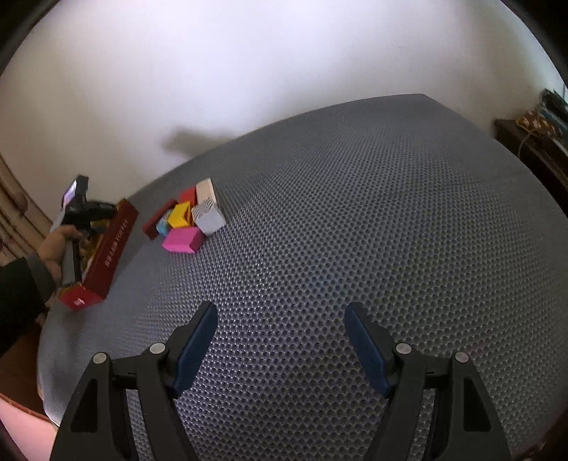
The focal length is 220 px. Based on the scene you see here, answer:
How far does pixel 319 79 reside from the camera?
34.6cm

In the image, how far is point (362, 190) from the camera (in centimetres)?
22.0

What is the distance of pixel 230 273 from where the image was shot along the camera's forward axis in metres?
0.216

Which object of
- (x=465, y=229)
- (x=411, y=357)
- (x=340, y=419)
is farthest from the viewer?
(x=465, y=229)

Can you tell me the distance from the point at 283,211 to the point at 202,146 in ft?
1.177

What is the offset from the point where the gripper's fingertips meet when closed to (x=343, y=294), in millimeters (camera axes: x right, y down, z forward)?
(46, 3, 34)

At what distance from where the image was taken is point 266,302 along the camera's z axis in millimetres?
184

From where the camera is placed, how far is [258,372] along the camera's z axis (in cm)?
14.7

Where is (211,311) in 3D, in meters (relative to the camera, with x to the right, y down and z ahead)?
(-0.035, 0.034, 0.101)

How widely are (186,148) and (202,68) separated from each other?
21.2 cm

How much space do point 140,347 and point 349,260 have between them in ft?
0.813

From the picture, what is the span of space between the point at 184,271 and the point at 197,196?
11.9cm

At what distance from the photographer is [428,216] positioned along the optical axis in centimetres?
17.3

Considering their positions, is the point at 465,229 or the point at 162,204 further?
the point at 162,204

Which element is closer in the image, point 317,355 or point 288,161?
point 317,355

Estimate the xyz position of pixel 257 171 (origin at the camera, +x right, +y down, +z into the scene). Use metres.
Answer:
(-0.039, -0.110, 0.319)

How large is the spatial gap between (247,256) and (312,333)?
105mm

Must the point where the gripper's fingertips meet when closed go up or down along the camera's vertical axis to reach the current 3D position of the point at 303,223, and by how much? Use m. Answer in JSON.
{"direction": "up", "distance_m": 0.057}

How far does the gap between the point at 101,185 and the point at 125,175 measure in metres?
0.128

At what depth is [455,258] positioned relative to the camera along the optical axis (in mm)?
142

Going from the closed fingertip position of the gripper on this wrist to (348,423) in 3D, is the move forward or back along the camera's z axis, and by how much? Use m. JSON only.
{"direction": "back", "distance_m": 0.027}

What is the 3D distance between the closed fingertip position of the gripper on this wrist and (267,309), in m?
0.054

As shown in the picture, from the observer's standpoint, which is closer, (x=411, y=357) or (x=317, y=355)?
(x=411, y=357)

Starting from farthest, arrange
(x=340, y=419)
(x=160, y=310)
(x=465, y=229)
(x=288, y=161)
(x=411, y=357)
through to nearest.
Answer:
(x=288, y=161) → (x=160, y=310) → (x=465, y=229) → (x=340, y=419) → (x=411, y=357)

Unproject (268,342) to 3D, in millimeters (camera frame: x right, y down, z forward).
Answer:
(-11, 78, 160)

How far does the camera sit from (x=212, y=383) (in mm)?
151

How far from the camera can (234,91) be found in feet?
1.184
